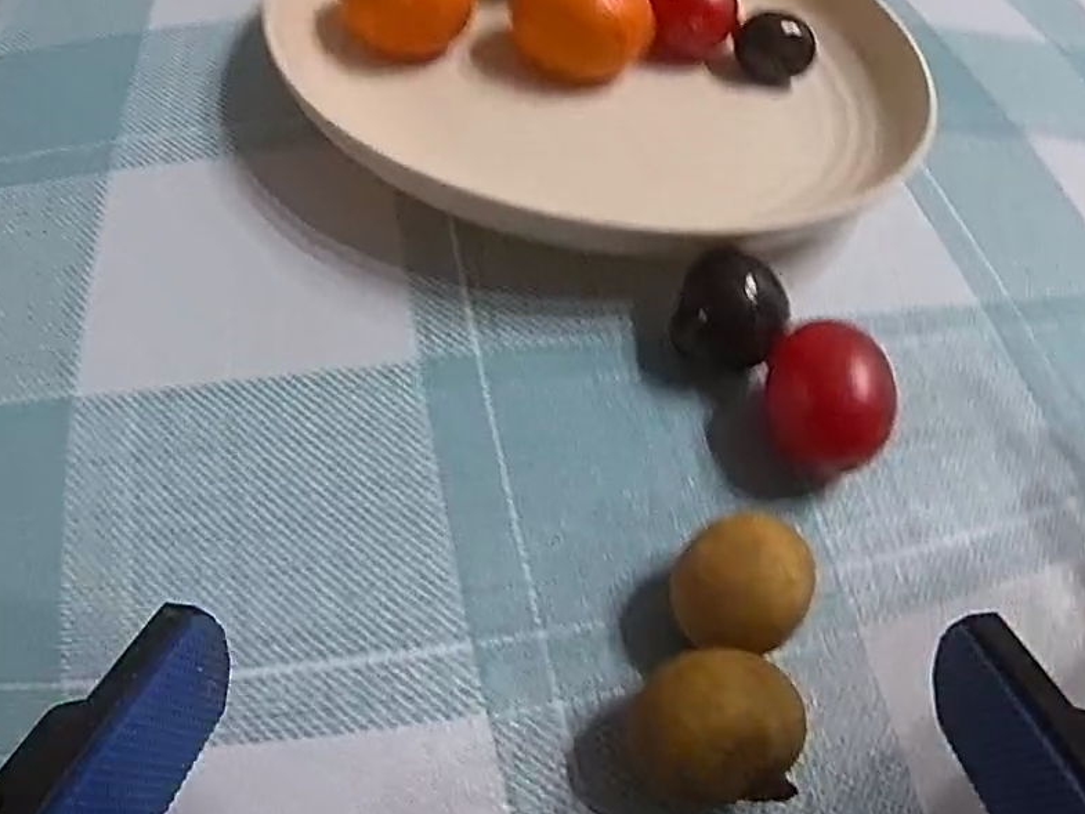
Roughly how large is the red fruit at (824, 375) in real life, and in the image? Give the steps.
Real size ~ 3.0 cm
Endpoints: (813, 322), (846, 470)
Apparent size = sqrt((846 - 813)**2 + (470 - 322)**2) = 152 px
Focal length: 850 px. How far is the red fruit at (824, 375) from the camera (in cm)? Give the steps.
Depth = focal length * real size / apparent size = 850 * 3.0 / 152 = 16.8 cm
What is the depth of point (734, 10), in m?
0.245
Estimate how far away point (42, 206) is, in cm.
18.8
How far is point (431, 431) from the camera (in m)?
0.170
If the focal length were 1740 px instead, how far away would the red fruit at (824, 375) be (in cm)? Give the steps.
Depth = focal length * real size / apparent size = 1740 * 3.0 / 152 = 34.3 cm
